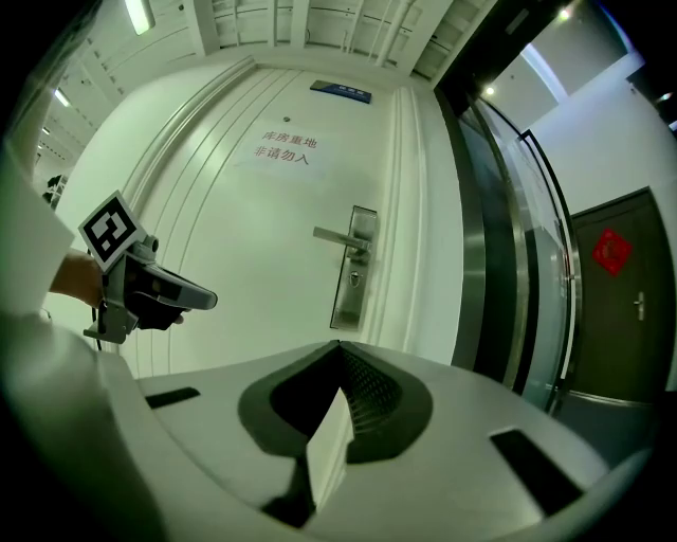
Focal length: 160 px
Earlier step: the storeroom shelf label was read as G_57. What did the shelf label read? G_57
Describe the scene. A wide-angle view shows a closed white door with a metal lever handle and a printed notice in red Chinese characters. On the left, a hand holds a gripper-like device with a black-and-white square marker, and the jaws of another gripper are in the foreground. To the right are a glass partition and a dark door with a red decoration.
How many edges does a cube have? A cube has twelve edges.
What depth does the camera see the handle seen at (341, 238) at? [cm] 33.5 cm.
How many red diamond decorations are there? Just one.
